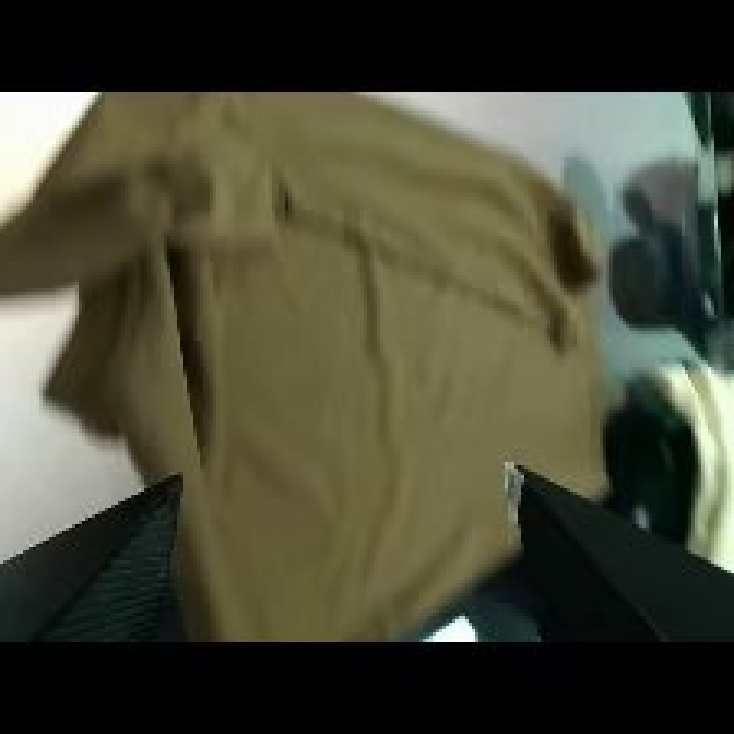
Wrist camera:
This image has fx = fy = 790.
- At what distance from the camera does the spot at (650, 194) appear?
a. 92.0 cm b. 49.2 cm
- a. 92.0 cm
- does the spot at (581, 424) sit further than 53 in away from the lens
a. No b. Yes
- a. No
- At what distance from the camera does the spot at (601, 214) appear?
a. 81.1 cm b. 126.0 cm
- a. 81.1 cm
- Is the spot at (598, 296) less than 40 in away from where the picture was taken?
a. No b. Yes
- b. Yes
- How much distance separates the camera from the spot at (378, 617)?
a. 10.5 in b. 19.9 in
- b. 19.9 in
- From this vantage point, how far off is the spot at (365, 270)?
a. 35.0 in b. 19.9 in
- b. 19.9 in
